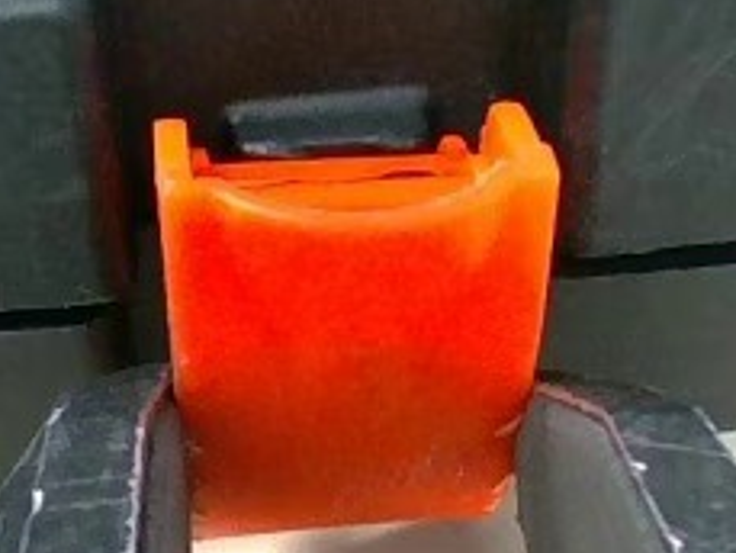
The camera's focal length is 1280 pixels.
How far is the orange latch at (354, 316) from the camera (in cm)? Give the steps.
Physical size ≈ 2.8 cm
Edge pixels: (173, 329), (545, 304)
Size in the image = √((545 − 173)² + (329 − 304)²) = 373 px
Depth = focal length × physical size / size in the image = 1280 × 2.8 / 373 = 9.6 cm
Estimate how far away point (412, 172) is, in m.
0.096
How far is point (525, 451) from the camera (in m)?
0.105
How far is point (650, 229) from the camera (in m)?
0.097
